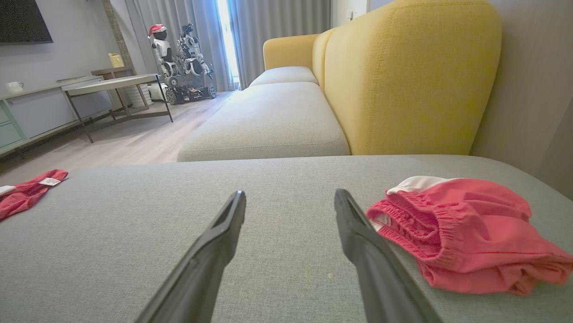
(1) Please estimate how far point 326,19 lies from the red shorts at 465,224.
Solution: 383.1 cm.
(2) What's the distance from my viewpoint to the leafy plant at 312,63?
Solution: Leafy plant not found.
